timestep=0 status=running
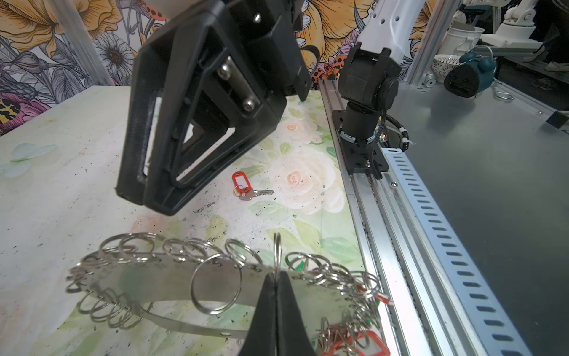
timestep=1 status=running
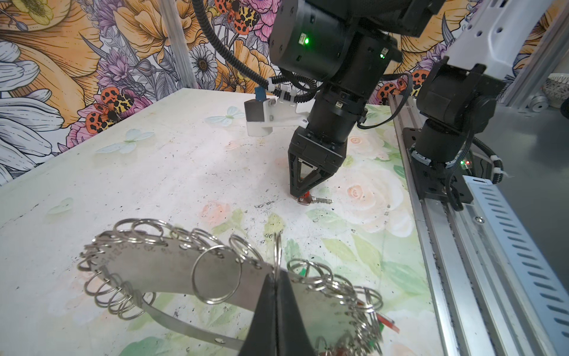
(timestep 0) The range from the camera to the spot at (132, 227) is 270 mm.
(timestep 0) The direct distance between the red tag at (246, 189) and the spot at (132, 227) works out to 160 mm.
